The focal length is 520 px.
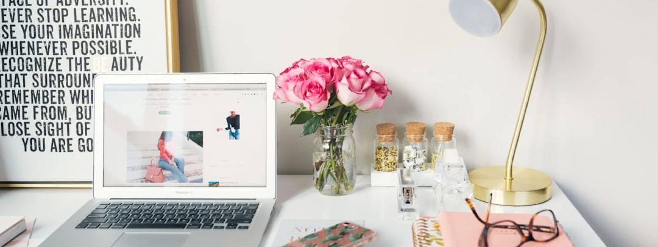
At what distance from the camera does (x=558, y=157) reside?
1.12m

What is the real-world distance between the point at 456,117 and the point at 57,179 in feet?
2.86

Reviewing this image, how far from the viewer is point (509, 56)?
109 cm

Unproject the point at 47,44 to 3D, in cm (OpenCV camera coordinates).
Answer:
(-59, -17, 109)

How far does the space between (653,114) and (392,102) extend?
1.77 feet

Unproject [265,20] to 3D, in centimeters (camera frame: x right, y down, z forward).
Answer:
(-14, -22, 112)

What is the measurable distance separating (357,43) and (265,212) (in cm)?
42

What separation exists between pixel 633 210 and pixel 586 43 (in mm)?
383

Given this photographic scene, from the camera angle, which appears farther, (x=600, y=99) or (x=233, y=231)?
(x=600, y=99)

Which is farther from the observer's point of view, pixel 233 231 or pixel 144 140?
pixel 144 140

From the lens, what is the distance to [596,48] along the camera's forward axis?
3.48 feet

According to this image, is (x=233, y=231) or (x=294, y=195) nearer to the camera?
(x=233, y=231)

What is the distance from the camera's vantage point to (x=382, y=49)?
3.64ft

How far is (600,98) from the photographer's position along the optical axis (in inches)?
42.4

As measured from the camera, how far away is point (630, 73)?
1.06 meters

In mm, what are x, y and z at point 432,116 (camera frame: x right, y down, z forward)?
(226, -15, 1129)

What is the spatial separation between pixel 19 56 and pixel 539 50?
1.05 metres

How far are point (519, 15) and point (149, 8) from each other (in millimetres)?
769

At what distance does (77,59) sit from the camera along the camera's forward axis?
43.1 inches

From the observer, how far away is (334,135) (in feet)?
3.29

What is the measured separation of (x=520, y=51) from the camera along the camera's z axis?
1084mm
